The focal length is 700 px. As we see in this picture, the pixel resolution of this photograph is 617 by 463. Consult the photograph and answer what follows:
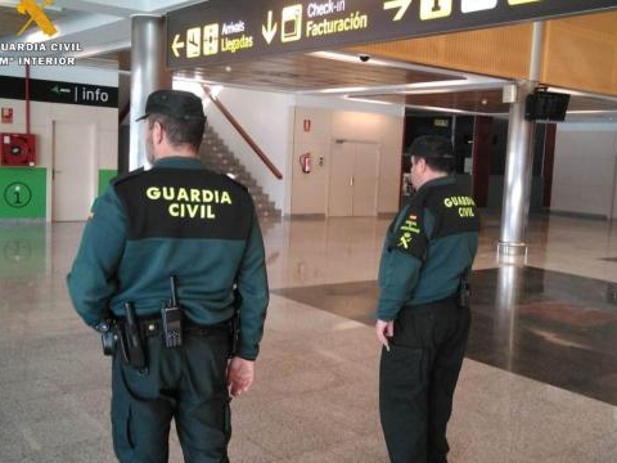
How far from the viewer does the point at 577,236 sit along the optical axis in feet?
50.3

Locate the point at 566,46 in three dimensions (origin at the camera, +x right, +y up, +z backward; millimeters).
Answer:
(4338, 3107, -11517)

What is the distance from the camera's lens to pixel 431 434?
324 centimetres

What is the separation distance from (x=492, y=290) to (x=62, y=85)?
29.6 feet

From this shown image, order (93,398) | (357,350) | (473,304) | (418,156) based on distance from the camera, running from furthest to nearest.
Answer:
(473,304) → (357,350) → (93,398) → (418,156)

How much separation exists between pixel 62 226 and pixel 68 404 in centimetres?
924

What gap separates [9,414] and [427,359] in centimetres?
244

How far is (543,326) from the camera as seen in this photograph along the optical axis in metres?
6.61

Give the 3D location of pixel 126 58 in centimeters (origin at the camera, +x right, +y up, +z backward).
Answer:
(-305, 291, -1189)

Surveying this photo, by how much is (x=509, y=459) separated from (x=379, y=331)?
1205mm

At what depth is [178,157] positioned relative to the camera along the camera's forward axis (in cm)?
226

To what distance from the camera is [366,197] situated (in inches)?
702

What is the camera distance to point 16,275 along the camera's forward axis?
806 centimetres

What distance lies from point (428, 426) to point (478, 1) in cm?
239

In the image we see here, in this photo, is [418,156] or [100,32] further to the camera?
[100,32]

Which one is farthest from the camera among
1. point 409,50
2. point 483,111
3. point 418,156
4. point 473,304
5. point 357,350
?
point 483,111

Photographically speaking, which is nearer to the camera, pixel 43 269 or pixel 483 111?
pixel 43 269

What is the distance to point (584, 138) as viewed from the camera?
21.2 m

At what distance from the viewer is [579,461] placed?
3593 mm

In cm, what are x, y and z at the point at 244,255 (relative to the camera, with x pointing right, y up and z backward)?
(-21, -8, -237)

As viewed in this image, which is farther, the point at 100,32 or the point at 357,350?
the point at 100,32

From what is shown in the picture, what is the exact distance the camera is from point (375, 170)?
17.8 metres

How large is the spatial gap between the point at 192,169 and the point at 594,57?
11.5 metres
